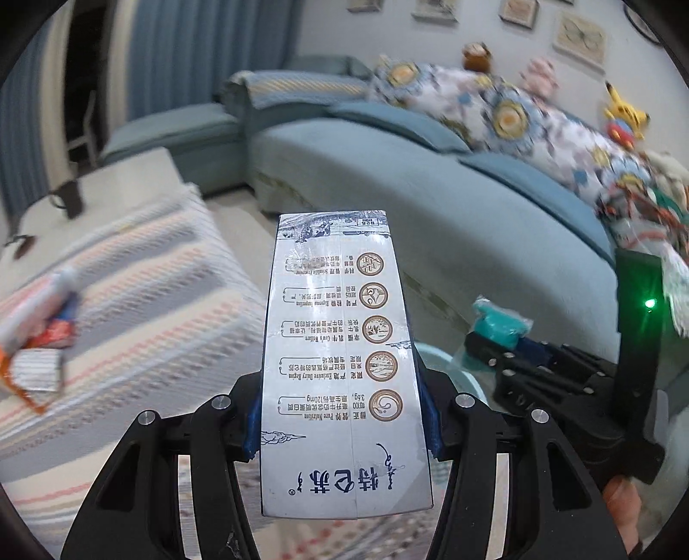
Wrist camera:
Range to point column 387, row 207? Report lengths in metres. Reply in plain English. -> Maybe 0.632 metres.
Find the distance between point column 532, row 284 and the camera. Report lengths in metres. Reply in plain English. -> I'd say 0.429 metres.
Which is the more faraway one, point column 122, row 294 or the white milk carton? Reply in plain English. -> Point column 122, row 294 lies farther out.
